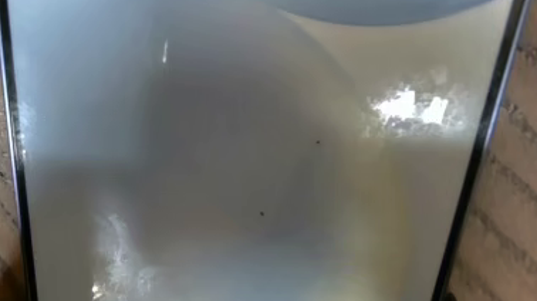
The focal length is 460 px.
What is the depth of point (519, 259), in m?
0.09
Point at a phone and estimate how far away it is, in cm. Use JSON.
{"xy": [257, 54], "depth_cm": 6.9}
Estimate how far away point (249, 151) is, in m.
0.07
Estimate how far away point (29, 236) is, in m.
0.08
